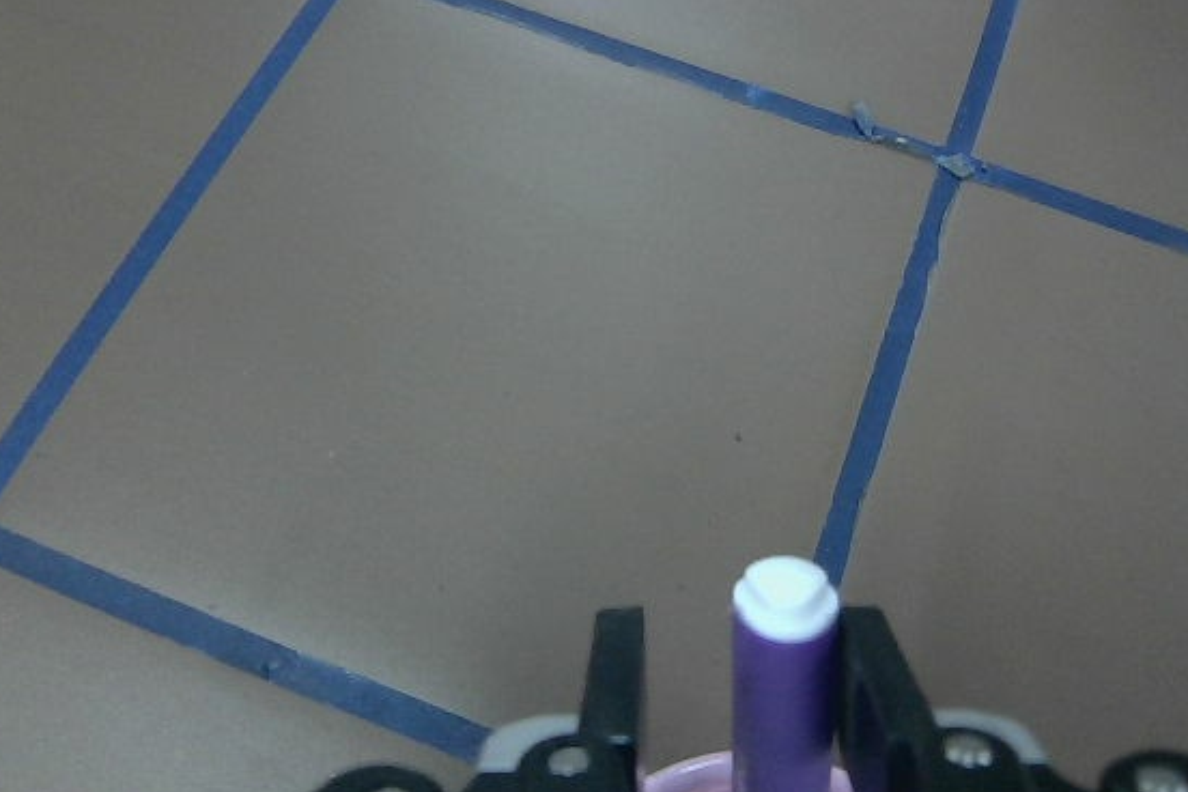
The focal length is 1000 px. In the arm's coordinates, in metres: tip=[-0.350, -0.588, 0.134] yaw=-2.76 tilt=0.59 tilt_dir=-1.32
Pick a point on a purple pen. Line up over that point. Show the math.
Purple pen: at (784, 706)
Where the gripper would land: (739, 667)
Offset right in the picture ≈ 0.005 m
Offset up in the picture ≈ -0.006 m
Picture right, in the arm's axes = (cos(yaw), sin(yaw)) = (cos(-2.76), sin(-2.76)) = (-0.928, -0.372)
Picture up, in the arm's axes = (-sin(yaw), cos(yaw)) = (0.372, -0.928)
Move = offset right * picture right + offset up * picture up = 0.005 * (-0.928, -0.372) + (-0.006) * (0.372, -0.928) = (-0.007, 0.004) m
Target = tip + move = (-0.350, -0.588) + (-0.007, 0.004) = (-0.357, -0.584) m
Distance to move = sqrt((-0.007)^2 + 0.004^2) = 0.008 m
Lined up before moving (within 0.02 m)? 0.008 < 0.02, so yes
